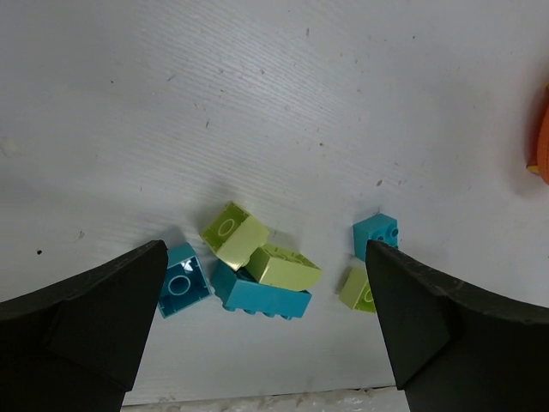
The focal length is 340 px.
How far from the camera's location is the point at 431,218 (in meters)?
0.327

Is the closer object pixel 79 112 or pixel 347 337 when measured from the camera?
pixel 79 112

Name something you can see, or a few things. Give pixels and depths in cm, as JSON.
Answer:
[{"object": "long teal brick", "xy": [262, 293], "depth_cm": 21.7}, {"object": "lime brick", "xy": [356, 287], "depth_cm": 28.2}, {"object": "small teal brick", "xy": [183, 281], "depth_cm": 20.3}]

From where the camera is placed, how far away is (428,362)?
0.089m

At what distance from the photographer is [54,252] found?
0.591 feet

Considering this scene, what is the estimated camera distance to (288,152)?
0.756 feet

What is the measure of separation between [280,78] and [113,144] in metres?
0.107

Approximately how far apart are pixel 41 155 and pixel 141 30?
0.263 feet

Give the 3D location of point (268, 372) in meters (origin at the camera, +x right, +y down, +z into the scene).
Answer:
(-0.008, 0.137, 0.284)

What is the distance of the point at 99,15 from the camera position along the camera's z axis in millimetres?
159

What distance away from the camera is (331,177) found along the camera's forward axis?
0.835 feet

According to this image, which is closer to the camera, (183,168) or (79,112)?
(79,112)

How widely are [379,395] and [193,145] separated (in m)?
0.345

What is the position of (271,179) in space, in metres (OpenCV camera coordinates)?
(-0.004, -0.021, 0.231)

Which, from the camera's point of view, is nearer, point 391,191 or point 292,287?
point 292,287

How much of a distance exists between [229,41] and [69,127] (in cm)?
9.7

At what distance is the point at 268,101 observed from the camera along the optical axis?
0.698ft

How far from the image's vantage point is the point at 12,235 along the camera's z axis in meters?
0.169
